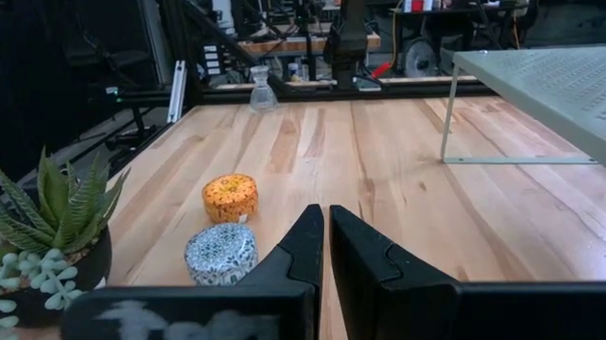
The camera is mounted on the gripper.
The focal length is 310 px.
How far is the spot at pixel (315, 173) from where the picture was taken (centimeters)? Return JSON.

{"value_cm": 44.9}

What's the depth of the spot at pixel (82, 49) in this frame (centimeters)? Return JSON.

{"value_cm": 71.0}

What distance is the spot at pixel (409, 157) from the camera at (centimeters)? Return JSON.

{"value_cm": 47.5}

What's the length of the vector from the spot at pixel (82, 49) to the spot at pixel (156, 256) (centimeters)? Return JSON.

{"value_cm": 64.5}

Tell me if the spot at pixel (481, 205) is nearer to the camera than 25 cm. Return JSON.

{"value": false}

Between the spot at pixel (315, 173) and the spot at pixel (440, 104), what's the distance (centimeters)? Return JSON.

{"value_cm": 38.5}

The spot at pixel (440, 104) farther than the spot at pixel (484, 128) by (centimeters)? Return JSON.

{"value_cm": 12.5}

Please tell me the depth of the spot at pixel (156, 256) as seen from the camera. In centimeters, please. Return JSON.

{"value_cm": 32.0}

